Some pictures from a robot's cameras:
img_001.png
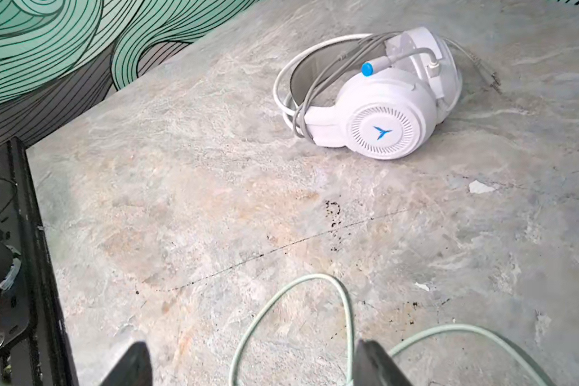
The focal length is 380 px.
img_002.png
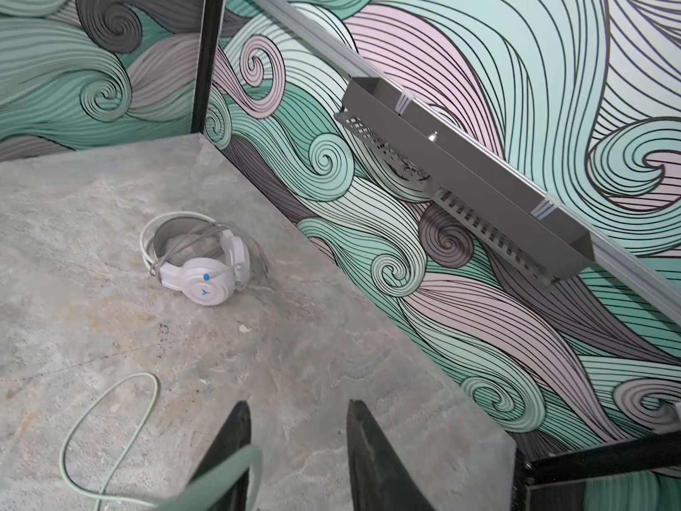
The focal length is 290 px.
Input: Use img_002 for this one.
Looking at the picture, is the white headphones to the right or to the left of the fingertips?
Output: left
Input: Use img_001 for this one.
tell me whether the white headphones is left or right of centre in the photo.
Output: right
